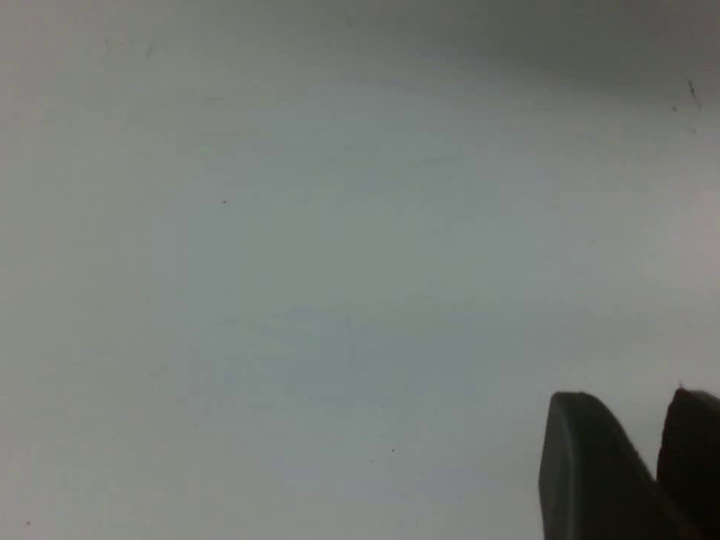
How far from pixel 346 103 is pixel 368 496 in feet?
0.52

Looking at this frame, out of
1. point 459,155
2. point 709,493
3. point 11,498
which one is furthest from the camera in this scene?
point 459,155

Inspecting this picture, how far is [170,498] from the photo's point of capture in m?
0.26

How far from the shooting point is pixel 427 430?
0.28 meters

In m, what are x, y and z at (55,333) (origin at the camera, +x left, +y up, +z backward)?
(0.108, -0.023, -0.244)

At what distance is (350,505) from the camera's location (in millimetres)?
271

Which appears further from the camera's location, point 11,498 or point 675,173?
point 675,173

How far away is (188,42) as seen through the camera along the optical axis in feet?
0.83

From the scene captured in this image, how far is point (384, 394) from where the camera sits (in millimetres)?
273

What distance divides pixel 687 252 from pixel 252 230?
19.5cm

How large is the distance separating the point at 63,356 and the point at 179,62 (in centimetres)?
11.4

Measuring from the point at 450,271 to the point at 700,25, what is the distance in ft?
0.53

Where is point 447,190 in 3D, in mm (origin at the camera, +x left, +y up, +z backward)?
(-36, 32, -277)

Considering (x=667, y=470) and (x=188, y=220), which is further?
(x=188, y=220)

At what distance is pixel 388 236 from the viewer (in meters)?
0.27

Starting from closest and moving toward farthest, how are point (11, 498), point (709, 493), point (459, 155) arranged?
point (709, 493) < point (11, 498) < point (459, 155)

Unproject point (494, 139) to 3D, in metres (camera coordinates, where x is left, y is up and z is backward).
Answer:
(-0.056, 0.054, -0.282)

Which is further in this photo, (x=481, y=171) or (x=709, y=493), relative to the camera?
(x=481, y=171)

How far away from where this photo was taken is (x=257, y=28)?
257mm

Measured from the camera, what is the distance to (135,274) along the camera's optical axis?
0.819 feet

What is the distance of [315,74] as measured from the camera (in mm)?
263

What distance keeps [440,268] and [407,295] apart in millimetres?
18

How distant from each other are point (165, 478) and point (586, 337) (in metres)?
0.18
